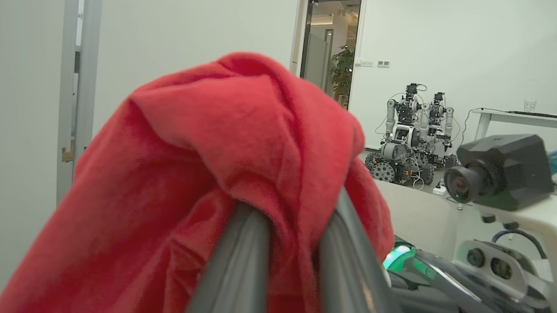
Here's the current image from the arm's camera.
**Question:** How far is point 472,23 beyond point 208,48 as seen from the camera?
**Answer:** 216.9cm

**Question:** How much more depth does point 517,50 have than point 208,53?
**Answer:** 203.2cm

**Question:** Could you tell me how far apart point 140,43 and point 58,45 really are?
**Answer:** 21.8cm

**Question:** What's the range from the camera to point 140,43?
**Answer:** 84.6cm

**Question:** Please report the distance between the lens and point 58,45.
**Answer:** 67.3cm

